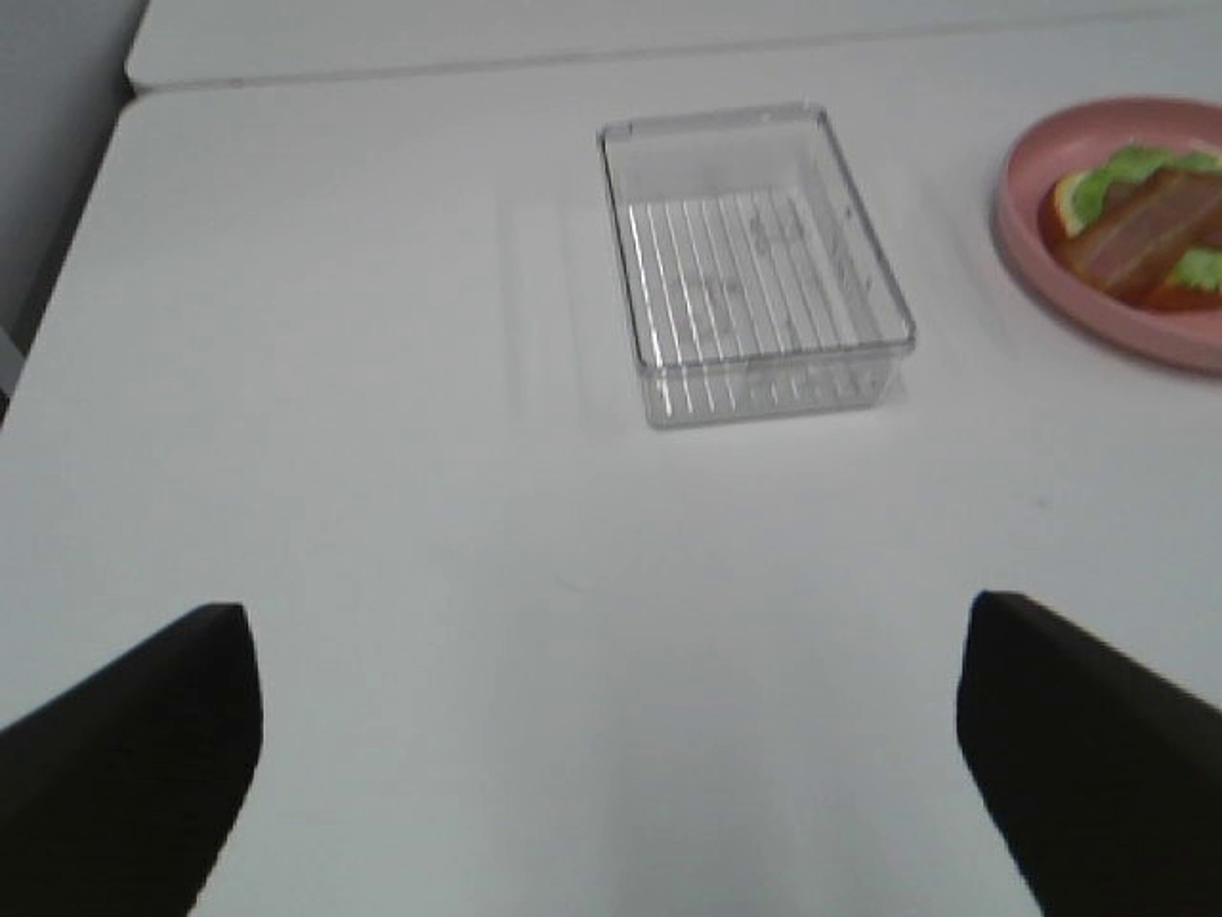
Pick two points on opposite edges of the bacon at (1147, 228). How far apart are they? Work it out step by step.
True size ≈ 4.3 cm
Opposite edges: (1127, 201), (1174, 263)
Apparent size = √((1174 - 1127)² + (263 - 201)²) = 78 px
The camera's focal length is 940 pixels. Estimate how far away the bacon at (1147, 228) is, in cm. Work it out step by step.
Distance = focal length · true size / apparent size = 940 · 4.3 / 78 = 51.8 cm
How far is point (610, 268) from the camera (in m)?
0.549
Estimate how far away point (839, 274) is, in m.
0.534
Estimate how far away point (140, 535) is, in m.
0.443
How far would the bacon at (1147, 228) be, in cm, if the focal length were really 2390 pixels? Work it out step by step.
Distance = focal length · true size / apparent size = 2390 · 4.3 / 78 = 131.8 cm
